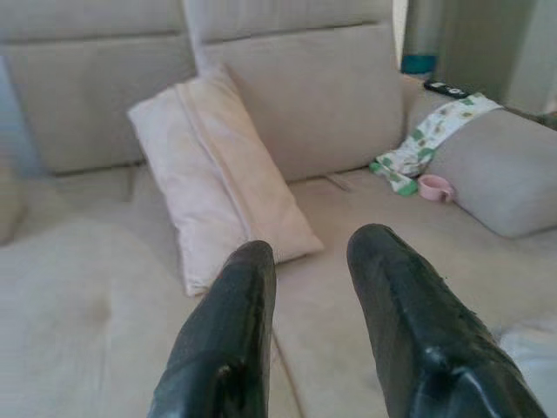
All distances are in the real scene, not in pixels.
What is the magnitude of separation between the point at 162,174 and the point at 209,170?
0.408 ft

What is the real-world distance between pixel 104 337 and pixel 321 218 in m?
0.525

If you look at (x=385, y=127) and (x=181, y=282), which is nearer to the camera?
(x=181, y=282)

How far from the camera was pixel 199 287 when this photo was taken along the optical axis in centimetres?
66.7

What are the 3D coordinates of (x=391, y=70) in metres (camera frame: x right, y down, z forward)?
(0.322, -0.405, 1.002)

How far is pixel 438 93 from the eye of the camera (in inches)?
41.46

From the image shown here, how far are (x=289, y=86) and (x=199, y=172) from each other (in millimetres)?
374

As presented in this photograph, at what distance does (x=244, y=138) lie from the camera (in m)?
0.775

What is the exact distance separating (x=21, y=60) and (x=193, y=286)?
90.9cm

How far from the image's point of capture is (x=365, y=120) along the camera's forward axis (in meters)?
1.007

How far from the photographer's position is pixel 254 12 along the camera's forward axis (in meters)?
0.865

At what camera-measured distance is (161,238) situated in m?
0.833

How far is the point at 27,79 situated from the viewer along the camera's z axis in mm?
1041

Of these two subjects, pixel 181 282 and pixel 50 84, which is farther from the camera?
pixel 50 84

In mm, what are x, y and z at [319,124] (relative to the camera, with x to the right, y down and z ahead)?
(112, -240, 974)

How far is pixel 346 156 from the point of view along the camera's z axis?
1.023 metres

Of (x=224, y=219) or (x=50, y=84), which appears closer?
(x=224, y=219)

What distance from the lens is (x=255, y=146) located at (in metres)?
0.779

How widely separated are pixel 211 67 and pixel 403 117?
0.577m

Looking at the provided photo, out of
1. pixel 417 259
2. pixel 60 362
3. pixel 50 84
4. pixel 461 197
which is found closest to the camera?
pixel 417 259

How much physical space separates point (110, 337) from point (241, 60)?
696 millimetres

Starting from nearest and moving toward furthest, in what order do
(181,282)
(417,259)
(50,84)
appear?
(417,259) < (181,282) < (50,84)

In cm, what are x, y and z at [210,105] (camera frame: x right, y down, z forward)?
(-15.7, -24.0, 79.2)
